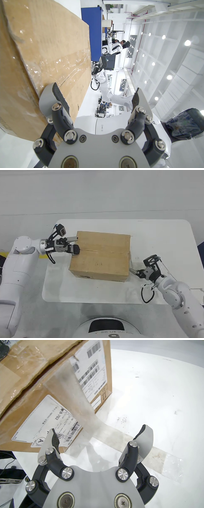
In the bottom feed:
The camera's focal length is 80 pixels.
As far as I can tell, the box at (x=31, y=387) is 8.4 centimeters from the camera.
Seen from the camera, the point at (x=51, y=424) lies at a depth of 12.6 centimeters.
A straight line from the point at (x=20, y=410) to the box at (x=31, y=387) would be 2.9 centimeters long.
The scene depth at the point at (x=108, y=382) is 19.5 centimeters.
The distance from the point at (x=29, y=437) to the point at (x=30, y=444) is 1.3 centimeters.
